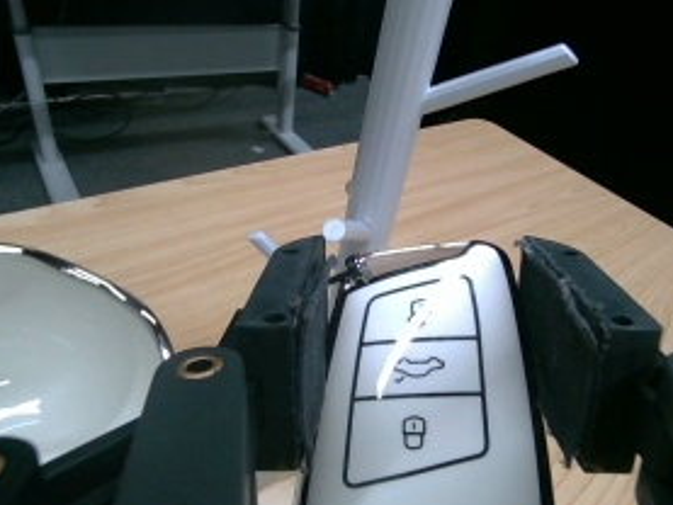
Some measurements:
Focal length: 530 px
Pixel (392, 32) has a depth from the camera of 163 mm.
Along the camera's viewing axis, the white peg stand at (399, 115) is 174 mm out.
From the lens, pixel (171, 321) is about 337 mm away.
